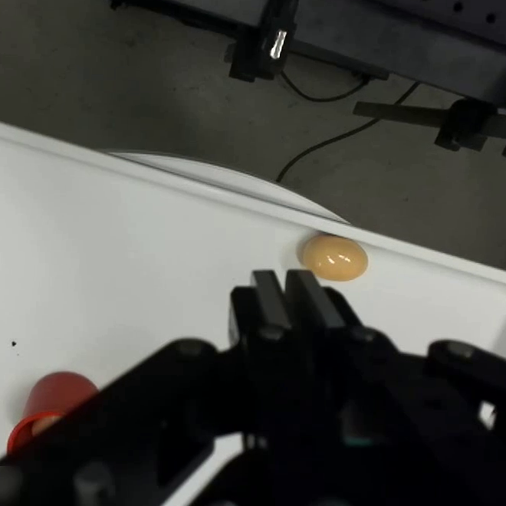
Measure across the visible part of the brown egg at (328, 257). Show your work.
Real span: about 6.4 cm
Endpoints: (302, 253), (367, 263)
Span in the image = sqrt((367 - 302)^2 + (263 - 253)^2) = 66 px
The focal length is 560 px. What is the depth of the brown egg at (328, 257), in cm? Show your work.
Distance from the camera = focal length * real span / span in the image = 560 * 6.4 / 66 = 54.3 cm
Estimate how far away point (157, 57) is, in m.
1.32
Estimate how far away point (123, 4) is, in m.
1.27
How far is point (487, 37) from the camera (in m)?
0.41
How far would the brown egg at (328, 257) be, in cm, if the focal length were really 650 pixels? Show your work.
Distance from the camera = focal length * real span / span in the image = 650 * 6.4 / 66 = 63.0 cm
